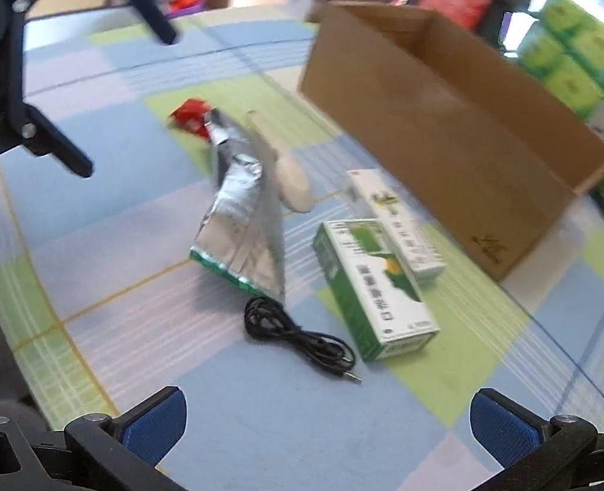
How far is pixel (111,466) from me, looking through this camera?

Approximately 2.6in

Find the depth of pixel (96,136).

Approximately 15.4in

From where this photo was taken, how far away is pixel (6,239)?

Approximately 11.4in

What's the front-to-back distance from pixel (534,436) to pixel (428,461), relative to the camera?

Approximately 7.4in

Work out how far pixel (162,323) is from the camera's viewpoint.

Approximately 11.3in

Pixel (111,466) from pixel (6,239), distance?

Approximately 11.9in

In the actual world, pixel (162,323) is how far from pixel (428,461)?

Approximately 8.2in

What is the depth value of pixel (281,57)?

Approximately 23.3in

